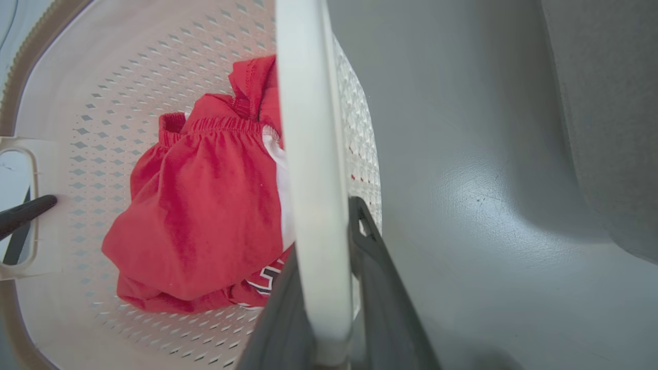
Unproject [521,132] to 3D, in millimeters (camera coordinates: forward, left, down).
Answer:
(181, -140, -36)

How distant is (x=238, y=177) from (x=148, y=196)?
0.237 ft

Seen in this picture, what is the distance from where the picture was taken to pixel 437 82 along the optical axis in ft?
0.632

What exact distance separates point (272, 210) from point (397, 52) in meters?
0.162

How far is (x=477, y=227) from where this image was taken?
0.629ft

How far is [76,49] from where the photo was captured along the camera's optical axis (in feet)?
0.516

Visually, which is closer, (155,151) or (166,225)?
(166,225)

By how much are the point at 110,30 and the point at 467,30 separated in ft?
0.812

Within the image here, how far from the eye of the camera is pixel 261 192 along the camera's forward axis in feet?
0.550

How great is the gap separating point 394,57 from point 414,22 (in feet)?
0.098

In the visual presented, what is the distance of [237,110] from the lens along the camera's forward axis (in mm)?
191

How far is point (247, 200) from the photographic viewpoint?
16.3 centimetres

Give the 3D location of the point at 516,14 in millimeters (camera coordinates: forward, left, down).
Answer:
(177, -137, -122)

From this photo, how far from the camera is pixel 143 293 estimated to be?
196mm

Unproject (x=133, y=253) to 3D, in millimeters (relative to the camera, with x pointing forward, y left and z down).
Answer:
(176, 140, 52)

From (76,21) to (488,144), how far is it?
280 mm

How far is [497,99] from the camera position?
0.180 m

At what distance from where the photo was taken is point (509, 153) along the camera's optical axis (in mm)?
182

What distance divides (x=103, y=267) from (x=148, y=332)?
0.076 m
